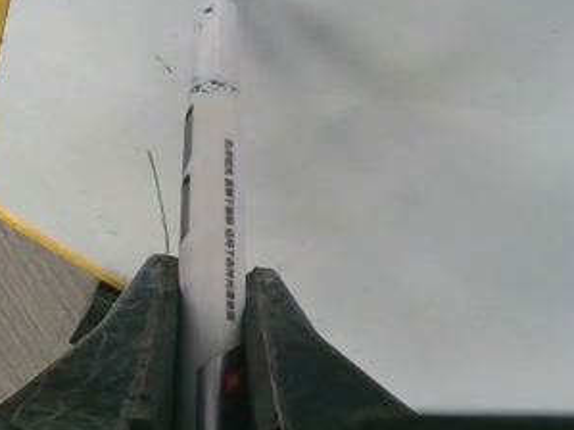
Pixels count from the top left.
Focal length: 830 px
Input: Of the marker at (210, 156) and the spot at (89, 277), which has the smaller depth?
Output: The marker at (210, 156).
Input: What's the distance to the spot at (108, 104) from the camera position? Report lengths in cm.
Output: 20.6 centimetres.
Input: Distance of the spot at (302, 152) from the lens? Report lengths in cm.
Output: 19.4 centimetres.
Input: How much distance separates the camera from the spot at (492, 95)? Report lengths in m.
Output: 0.160 metres.
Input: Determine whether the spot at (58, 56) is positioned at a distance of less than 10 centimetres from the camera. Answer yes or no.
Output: No.
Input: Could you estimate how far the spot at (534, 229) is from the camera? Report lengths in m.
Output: 0.185 metres.
